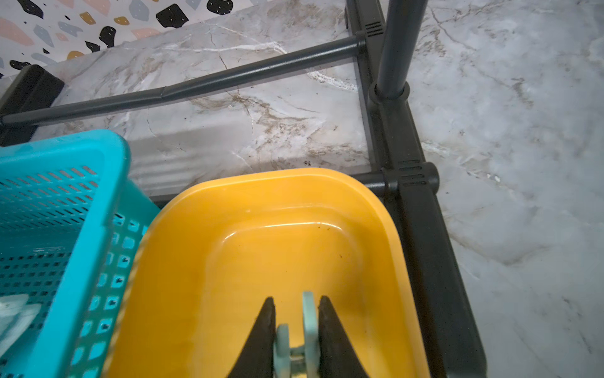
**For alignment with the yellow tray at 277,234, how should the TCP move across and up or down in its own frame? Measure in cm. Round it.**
2 cm left; 3 cm down

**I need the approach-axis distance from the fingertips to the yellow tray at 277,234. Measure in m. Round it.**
0.09 m

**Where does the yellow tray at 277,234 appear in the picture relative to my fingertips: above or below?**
above

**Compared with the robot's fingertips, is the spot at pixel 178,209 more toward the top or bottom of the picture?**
top

